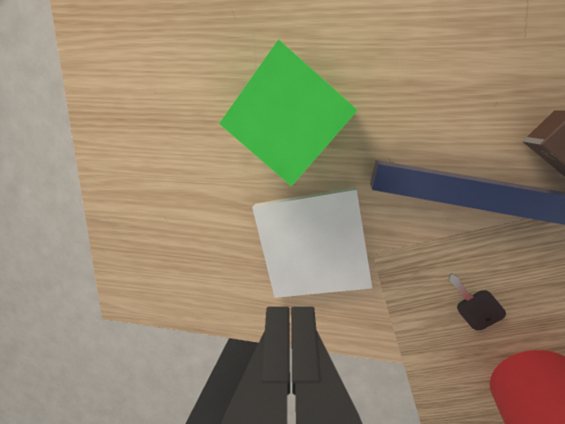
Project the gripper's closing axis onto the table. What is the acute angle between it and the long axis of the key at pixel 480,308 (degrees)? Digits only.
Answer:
49
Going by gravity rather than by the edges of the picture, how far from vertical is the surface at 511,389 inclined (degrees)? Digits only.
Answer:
3
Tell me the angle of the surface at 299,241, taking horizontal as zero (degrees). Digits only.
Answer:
0
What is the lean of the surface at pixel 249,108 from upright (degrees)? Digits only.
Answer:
90
